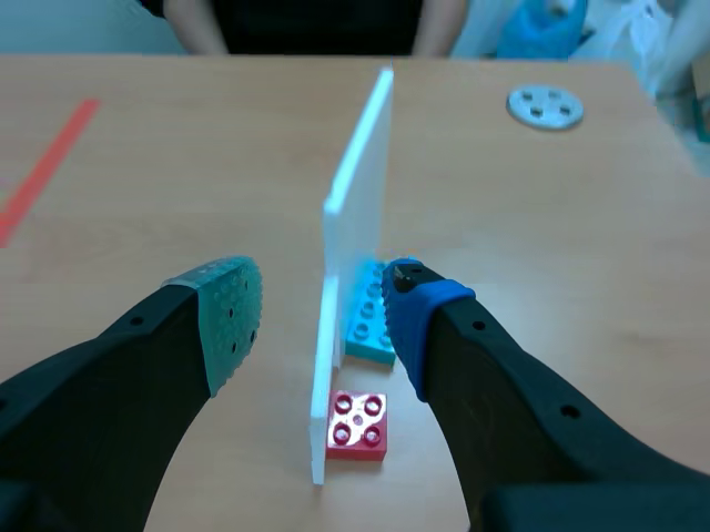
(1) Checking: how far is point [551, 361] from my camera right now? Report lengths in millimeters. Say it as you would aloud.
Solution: Two hundred ninety-one millimetres.
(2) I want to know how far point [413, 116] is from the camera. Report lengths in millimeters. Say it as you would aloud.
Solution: Four hundred fifty-seven millimetres.
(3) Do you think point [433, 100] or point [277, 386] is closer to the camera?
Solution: Point [277, 386].
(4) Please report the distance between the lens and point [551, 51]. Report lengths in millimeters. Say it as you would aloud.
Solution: One thousand thirty-eight millimetres.
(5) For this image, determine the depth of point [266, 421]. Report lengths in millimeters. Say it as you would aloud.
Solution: Two hundred sixty millimetres.
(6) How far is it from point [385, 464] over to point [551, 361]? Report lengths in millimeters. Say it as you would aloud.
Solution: One hundred thirty-two millimetres.
